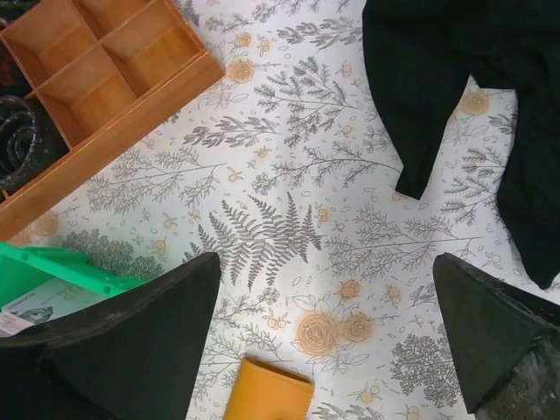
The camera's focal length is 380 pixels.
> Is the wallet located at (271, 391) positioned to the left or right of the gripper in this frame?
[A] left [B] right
A
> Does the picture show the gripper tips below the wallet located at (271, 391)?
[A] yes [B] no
B
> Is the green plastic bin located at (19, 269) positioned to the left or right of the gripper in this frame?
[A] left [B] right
A
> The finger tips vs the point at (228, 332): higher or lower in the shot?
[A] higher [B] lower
A
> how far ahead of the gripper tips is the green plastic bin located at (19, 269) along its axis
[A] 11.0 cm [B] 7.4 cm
A
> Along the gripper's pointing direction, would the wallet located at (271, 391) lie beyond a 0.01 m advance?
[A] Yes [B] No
A
